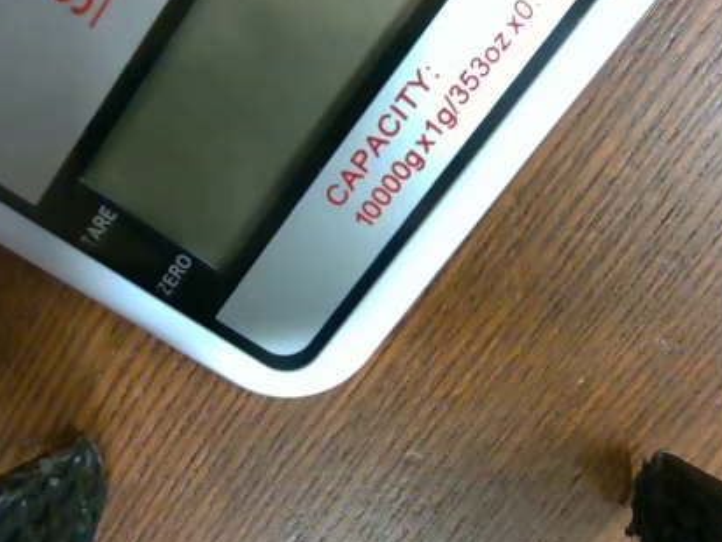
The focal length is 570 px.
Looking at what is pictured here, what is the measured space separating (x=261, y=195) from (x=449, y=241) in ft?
0.082

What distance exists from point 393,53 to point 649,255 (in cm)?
5.3

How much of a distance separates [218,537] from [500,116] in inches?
3.39

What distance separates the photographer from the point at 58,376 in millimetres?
96

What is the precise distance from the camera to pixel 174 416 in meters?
0.098

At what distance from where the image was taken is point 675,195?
0.088 m

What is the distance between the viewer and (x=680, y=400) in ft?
0.313

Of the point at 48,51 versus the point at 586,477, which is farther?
the point at 586,477

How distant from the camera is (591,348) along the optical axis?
9.4cm

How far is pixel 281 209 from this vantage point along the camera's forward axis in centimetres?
7.2

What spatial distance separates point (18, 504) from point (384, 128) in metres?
0.067

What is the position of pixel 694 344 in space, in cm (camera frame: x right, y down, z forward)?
(5.6, 1.2, 9.3)

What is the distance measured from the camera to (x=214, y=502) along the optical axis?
10.1 centimetres

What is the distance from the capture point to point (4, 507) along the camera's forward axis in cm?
7.1

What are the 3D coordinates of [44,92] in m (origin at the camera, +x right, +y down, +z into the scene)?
(-0.036, -0.020, 0.066)

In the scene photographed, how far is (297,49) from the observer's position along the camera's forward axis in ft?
0.220

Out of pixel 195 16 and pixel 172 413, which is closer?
pixel 195 16

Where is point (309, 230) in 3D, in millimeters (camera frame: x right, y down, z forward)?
(-6, -5, 73)

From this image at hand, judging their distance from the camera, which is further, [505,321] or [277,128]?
[505,321]

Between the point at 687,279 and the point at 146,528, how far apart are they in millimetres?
103

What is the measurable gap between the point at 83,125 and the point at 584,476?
0.095 metres
